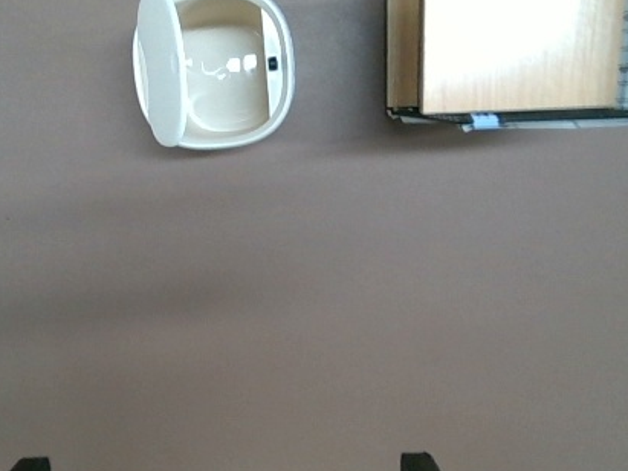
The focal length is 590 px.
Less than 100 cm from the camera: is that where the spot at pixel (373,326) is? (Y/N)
Y
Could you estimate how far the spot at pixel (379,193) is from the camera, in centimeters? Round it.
66
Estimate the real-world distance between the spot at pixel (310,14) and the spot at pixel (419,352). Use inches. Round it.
16
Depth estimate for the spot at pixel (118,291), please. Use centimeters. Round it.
66
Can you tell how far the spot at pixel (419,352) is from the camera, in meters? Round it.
0.70
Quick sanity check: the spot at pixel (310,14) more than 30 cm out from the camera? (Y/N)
Y
